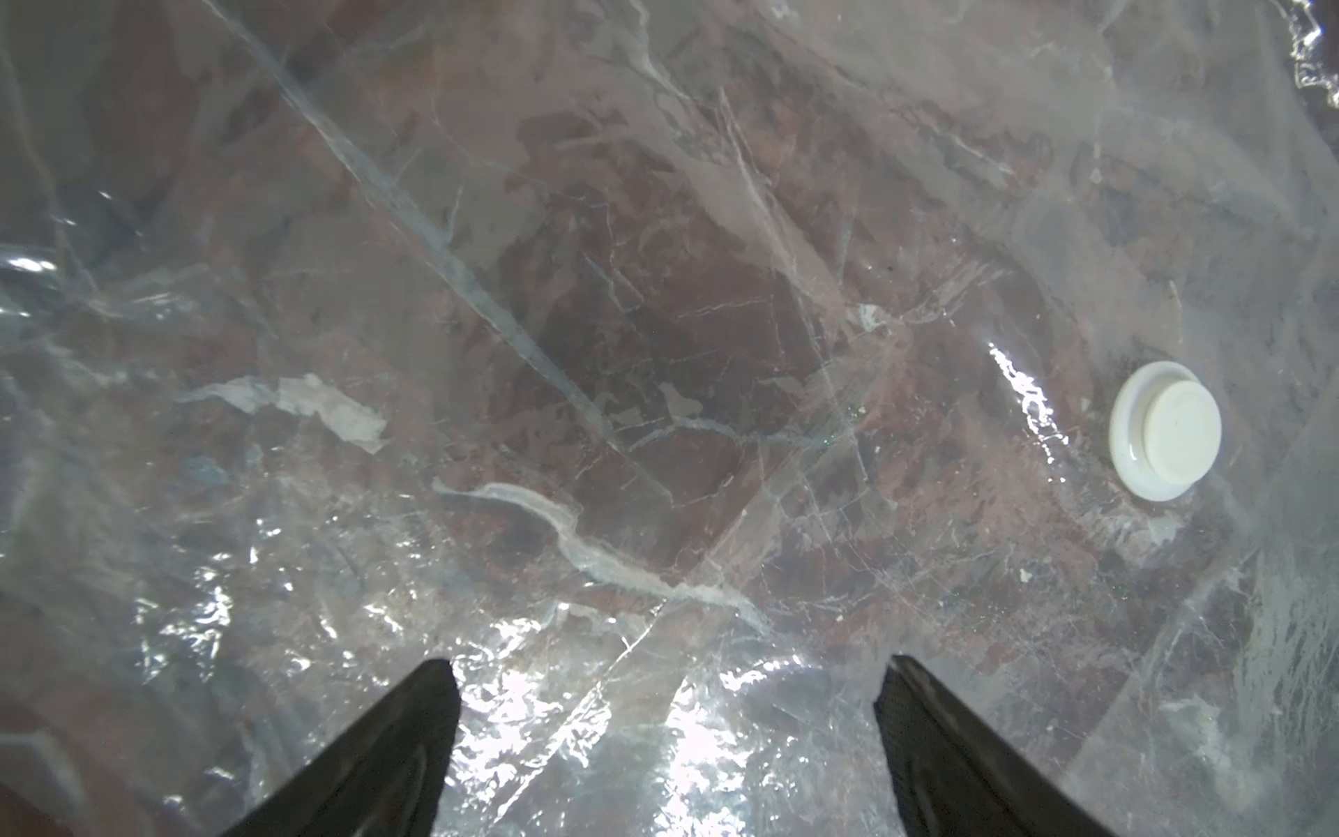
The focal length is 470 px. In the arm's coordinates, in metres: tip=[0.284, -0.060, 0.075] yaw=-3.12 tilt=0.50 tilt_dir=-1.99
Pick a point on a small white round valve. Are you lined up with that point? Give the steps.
Small white round valve: pixel (1164, 413)
Going straight down, the gripper lands at: (622, 568)
Error right in the image: about 0.216 m
Error up in the image: about 0.047 m
Image right, in the arm's axes = (cos(yaw), sin(yaw)) = (cos(-3.12), sin(-3.12)) = (-1.000, -0.022)
Image up, in the arm's axes = (-sin(yaw), cos(yaw)) = (0.022, -1.000)
Move = error right * image right + error up * image up = 0.216 * (-1.000, -0.022) + 0.047 * (0.022, -1.000) = (-0.215, -0.052) m
New position = tip + move = (0.284, -0.060) + (-0.215, -0.052) = (0.069, -0.112) m
Distance to move = sqrt((-0.215)^2 + (-0.052)^2) = 0.221 m
Lined up (within 0.02 m)? 0.221 >= 0.02, so no
